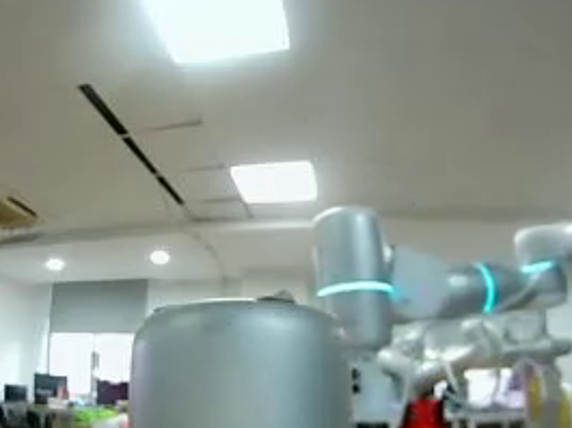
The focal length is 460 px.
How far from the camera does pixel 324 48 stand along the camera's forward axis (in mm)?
2306

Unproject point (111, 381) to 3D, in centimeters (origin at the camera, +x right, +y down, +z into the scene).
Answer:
(-226.2, 211.9, 531.5)

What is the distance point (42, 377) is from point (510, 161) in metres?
5.982

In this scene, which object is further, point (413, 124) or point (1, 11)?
point (413, 124)

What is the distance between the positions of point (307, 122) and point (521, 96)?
139.2 centimetres

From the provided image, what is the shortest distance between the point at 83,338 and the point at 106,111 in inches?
157.97

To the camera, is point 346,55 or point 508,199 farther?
point 508,199

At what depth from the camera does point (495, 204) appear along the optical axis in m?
3.989

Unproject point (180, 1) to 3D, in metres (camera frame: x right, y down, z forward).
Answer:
(-0.437, -0.953, 1.826)

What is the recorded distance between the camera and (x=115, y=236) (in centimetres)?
442.2

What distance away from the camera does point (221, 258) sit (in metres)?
5.113

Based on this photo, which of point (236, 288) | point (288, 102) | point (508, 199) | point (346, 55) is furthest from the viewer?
point (236, 288)

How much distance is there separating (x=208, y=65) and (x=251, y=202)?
1799 mm

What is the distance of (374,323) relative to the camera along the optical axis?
21.94 inches

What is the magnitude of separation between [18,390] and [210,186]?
4.096 metres

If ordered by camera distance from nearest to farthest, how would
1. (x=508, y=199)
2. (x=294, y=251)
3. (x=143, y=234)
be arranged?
(x=508, y=199)
(x=143, y=234)
(x=294, y=251)

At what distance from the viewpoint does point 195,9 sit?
1888mm

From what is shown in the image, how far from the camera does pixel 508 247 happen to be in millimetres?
4792

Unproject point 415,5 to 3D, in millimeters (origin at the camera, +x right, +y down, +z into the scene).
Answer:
(626, -1023, 1991)

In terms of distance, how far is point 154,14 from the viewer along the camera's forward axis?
1.874 metres

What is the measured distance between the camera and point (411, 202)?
402.7cm

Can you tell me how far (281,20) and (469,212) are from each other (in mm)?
2928

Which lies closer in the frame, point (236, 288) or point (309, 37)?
point (309, 37)
